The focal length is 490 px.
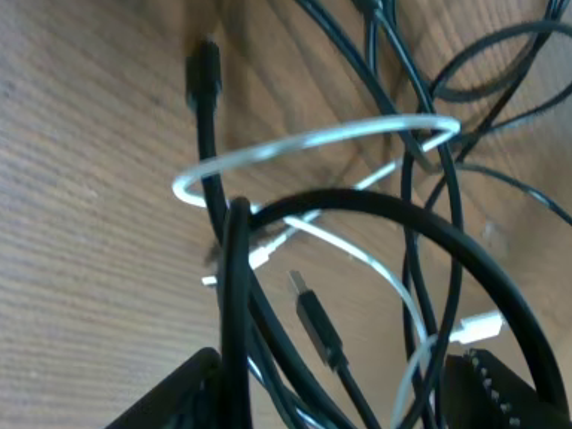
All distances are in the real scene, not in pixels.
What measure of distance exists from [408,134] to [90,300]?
154mm

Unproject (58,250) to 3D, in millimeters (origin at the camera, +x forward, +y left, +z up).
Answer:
(169, 74, -12)

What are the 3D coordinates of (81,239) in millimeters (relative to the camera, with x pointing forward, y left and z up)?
(171, 68, -8)

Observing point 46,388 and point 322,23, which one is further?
point 46,388

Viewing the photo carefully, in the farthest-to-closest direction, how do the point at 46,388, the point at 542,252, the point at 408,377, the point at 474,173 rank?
the point at 542,252
the point at 408,377
the point at 474,173
the point at 46,388

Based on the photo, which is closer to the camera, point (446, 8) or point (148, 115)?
point (148, 115)

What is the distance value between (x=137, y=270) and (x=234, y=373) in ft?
0.374

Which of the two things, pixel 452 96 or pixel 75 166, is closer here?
pixel 75 166

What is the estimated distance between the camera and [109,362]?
0.209m

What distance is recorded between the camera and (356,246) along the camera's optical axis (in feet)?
0.866

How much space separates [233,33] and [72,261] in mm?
94

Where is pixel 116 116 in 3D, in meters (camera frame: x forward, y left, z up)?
(0.155, 0.051, 0.030)

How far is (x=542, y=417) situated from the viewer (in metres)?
0.064

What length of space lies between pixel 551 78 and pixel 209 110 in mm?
240

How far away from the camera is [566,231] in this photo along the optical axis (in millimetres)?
473

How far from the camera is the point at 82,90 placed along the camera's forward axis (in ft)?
0.476

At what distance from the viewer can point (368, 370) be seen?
36.4 cm

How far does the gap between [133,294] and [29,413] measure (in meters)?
0.061

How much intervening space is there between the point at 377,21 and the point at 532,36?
0.125 m

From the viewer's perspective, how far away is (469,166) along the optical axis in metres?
0.287

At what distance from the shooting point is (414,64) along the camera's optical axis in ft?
0.700

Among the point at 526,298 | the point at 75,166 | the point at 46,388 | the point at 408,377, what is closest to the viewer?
the point at 75,166

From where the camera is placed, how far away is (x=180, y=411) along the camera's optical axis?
0.076 m
